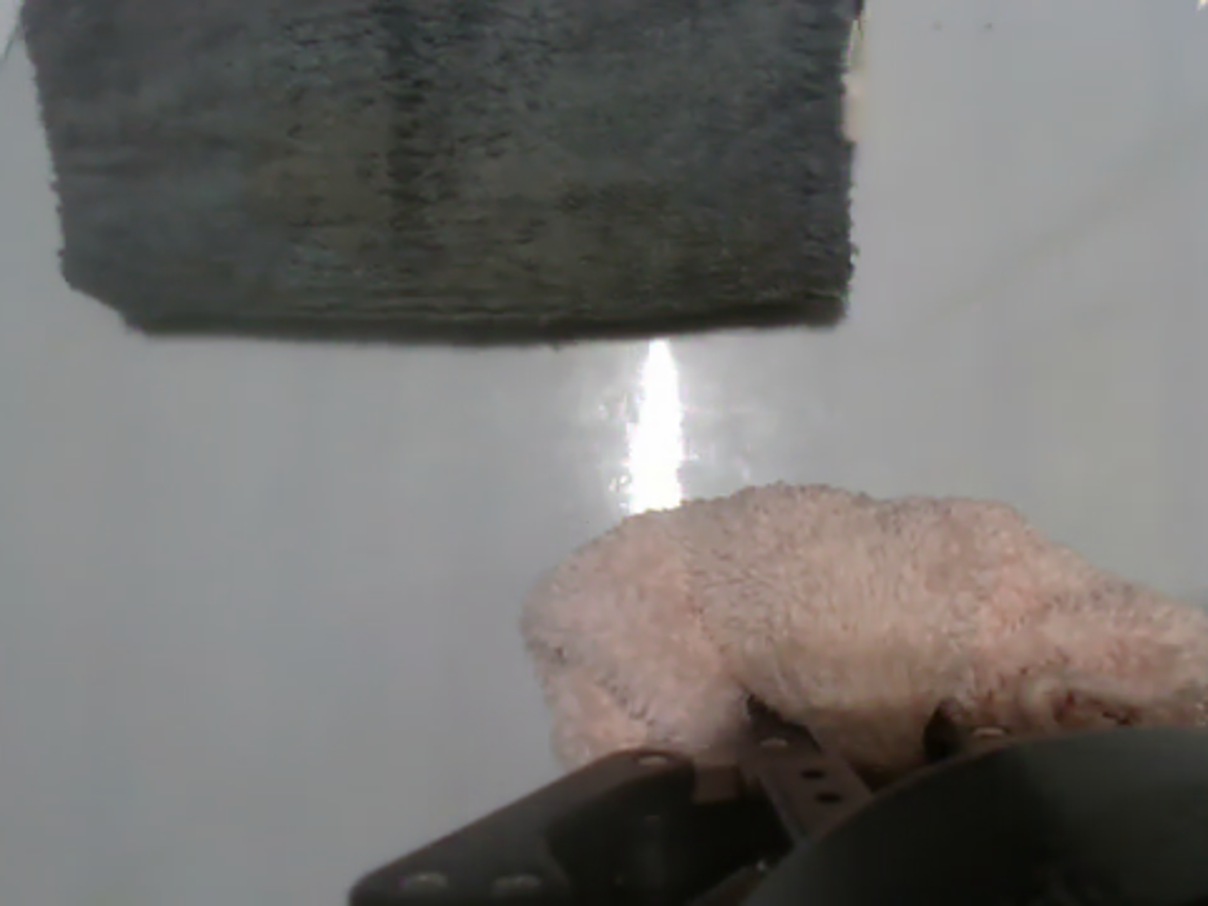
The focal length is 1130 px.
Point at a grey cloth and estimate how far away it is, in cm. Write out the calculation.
Position in the image: (373, 167)
Endpoints: (56, 169), (849, 169)
Size in pixels = 849 - 56 = 793 px
Physical size ≈ 18.5 cm
Distance = focal length · physical size / size in pixels = 1130 · 18.5 / 793 = 26.4 cm
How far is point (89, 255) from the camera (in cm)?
27.1
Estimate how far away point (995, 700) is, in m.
0.14
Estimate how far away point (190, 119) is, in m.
0.26
